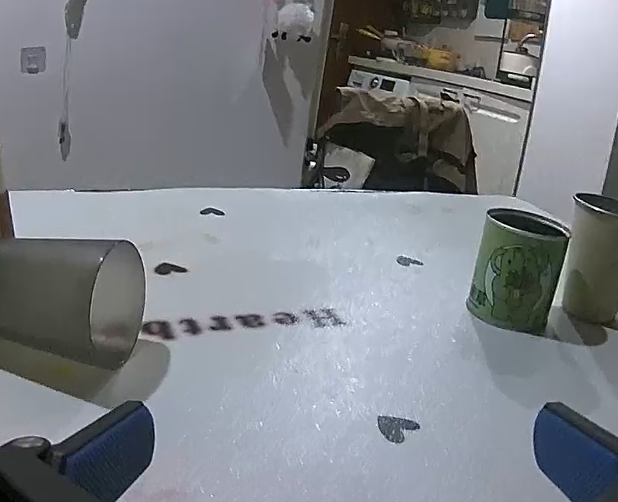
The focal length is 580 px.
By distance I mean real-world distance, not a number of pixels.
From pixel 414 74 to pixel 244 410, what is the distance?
108.82 inches

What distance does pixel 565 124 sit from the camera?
1.909 metres

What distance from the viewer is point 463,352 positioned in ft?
1.315

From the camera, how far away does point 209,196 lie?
0.693 metres

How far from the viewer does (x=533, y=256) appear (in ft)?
1.388

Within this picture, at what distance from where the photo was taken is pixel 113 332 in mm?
335

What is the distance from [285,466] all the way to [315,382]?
0.266 feet

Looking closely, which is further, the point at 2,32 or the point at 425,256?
the point at 2,32

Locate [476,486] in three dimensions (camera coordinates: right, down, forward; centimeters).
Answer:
(8.4, 11.9, 26.8)

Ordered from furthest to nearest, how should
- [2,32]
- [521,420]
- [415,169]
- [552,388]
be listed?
[415,169]
[2,32]
[552,388]
[521,420]

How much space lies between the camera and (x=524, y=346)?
1.376ft

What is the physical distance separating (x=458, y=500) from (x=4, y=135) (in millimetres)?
1185

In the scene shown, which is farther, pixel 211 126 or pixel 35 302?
pixel 211 126

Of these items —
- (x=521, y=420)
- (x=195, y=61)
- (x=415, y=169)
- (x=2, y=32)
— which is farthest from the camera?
(x=415, y=169)

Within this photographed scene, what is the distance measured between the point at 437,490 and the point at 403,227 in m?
0.431

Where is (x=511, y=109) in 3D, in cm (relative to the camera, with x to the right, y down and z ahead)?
(80.7, -57.6, 218.6)

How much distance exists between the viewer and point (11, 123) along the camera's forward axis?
1113mm

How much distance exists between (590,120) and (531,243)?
1.657 meters

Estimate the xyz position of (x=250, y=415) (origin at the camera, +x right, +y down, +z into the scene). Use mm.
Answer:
(-32, 89, 307)

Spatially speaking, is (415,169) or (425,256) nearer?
(425,256)

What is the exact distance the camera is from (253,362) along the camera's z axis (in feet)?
1.174

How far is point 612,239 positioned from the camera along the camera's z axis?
441 mm

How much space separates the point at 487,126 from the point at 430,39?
1296 mm
